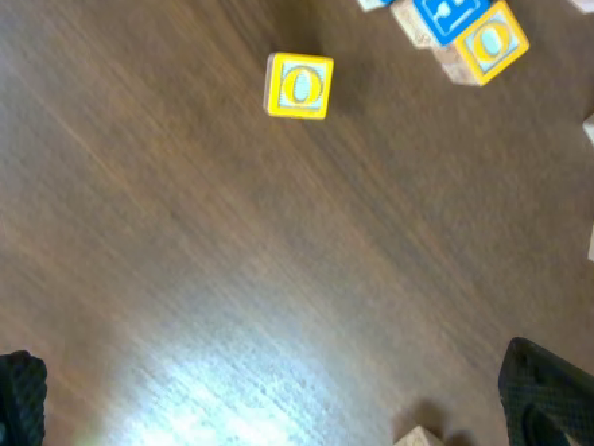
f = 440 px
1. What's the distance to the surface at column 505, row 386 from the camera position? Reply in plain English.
The surface at column 505, row 386 is at a depth of 9.1 centimeters.
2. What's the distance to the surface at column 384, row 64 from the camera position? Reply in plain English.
The surface at column 384, row 64 is at a depth of 26.0 centimeters.
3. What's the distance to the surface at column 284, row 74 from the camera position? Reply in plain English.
The surface at column 284, row 74 is at a depth of 21.8 centimeters.
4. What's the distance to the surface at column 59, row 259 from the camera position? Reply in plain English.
The surface at column 59, row 259 is at a depth of 26.5 centimeters.
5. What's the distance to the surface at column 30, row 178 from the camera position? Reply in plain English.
The surface at column 30, row 178 is at a depth of 24.6 centimeters.
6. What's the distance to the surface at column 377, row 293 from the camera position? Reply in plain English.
The surface at column 377, row 293 is at a depth of 31.1 centimeters.
